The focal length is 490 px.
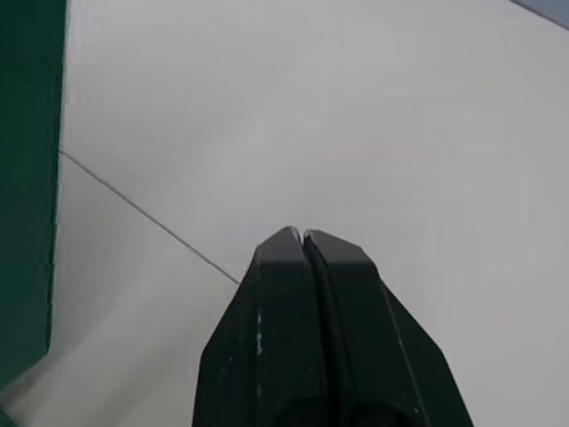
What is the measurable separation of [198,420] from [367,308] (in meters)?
0.027

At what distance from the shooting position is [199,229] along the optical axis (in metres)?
0.252

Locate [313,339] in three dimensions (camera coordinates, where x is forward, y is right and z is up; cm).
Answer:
(6.4, 0.4, -1.6)

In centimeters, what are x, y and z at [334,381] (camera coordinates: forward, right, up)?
(6.2, 0.6, -2.1)

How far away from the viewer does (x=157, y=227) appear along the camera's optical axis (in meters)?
0.247

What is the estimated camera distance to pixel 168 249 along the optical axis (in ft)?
0.797

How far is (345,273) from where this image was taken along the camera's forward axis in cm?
7.3

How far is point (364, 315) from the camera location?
6.7 centimetres

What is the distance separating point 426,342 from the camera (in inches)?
2.68

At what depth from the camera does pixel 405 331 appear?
0.068 m

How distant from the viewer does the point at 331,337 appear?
0.066 meters

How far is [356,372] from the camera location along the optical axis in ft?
0.202

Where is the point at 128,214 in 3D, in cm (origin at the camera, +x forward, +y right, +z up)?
(24.6, -8.0, -0.1)
